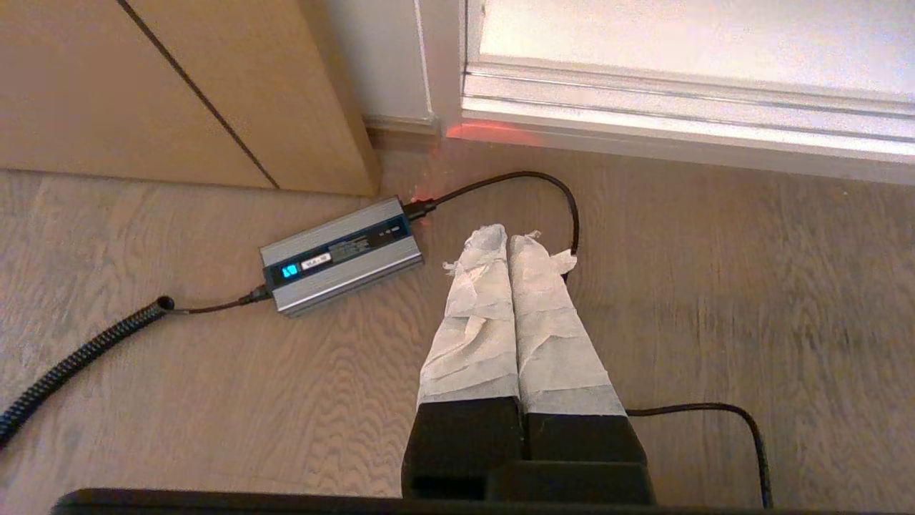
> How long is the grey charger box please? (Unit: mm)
227 mm
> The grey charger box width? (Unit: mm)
112 mm
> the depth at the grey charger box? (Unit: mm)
708 mm
